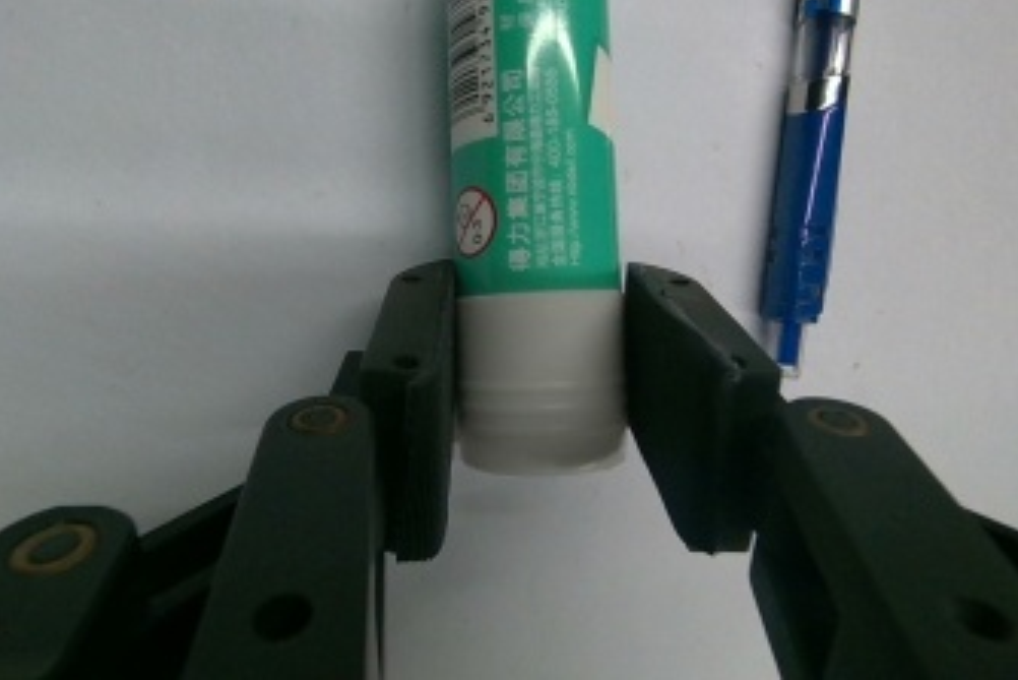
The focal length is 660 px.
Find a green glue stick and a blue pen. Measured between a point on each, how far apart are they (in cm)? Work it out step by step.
Green glue stick: at (537, 178), depth ≈ 8.8 cm
Blue pen: at (809, 163), depth ≈ 13.5 cm
Gap across the image ≈ 6.0 cm
Depth gap = 13.5 − 8.8 = 4.7 cm
Distance = √(gap across the image² + depth gap²) = √(6.0² + 4.7²) = 7.6 cm
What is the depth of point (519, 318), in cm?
9.0
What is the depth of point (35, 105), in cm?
8.8
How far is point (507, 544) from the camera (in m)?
0.116
